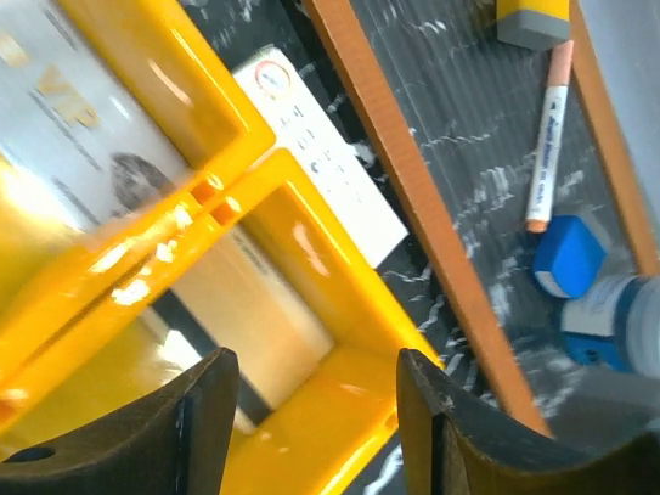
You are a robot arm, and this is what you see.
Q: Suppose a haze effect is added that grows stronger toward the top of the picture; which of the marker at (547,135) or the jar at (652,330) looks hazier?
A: The marker
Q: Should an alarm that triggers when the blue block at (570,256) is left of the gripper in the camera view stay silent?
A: Yes
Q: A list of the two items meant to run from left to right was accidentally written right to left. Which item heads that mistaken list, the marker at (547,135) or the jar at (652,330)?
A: The jar
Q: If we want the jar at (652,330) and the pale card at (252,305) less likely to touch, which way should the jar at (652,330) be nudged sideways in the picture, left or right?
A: Right
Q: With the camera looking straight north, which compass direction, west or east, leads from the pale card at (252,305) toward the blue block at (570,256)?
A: East
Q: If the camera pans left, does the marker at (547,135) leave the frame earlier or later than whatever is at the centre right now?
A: Earlier
